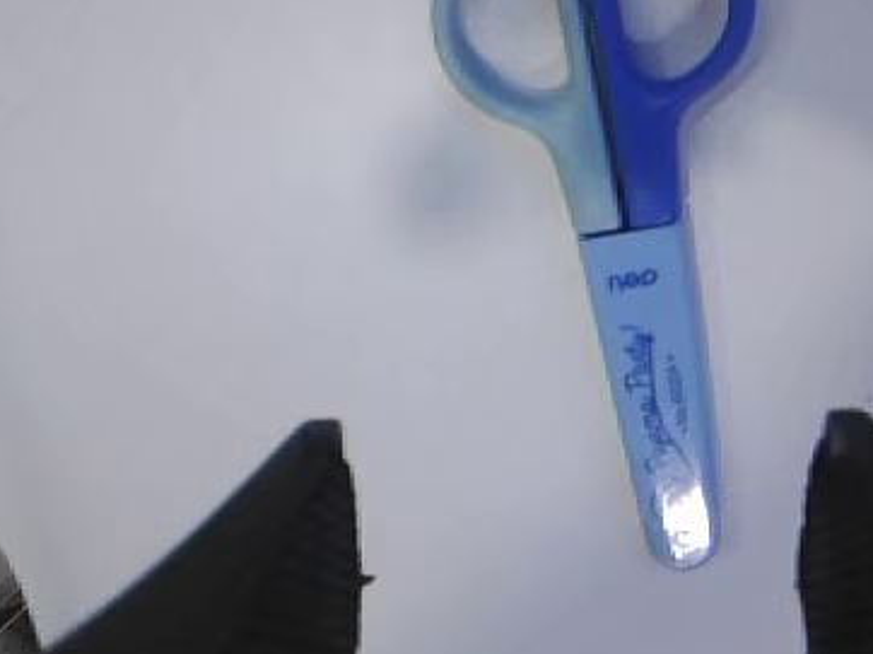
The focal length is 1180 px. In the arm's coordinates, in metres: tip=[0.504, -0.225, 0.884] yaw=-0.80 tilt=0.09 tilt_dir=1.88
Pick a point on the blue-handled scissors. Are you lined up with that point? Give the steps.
Blue-handled scissors: pixel (625, 184)
Going straight down, the gripper lands at: (603, 161)
Gap right in the image: about 0.004 m
Gap up in the image: about -0.004 m
Image right, in the arm's axes = (cos(yaw), sin(yaw)) = (cos(-0.80), sin(-0.80)) = (0.697, -0.717)
Image up, in the arm's axes = (-sin(yaw), cos(yaw)) = (0.717, 0.697)
Move = gap right * image right + gap up * image up = 0.004 * (0.697, -0.717) + (-0.004) * (0.717, 0.697) = (0.000, -0.006) m
Goal = tip + move = (0.504, -0.225) + (0.000, -0.006) = (0.504, -0.231) m
Distance to move = sqrt(0.000^2 + (-0.006)^2) = 0.006 m
Lined up (within 0.02 m)? 0.006 < 0.02, so yes
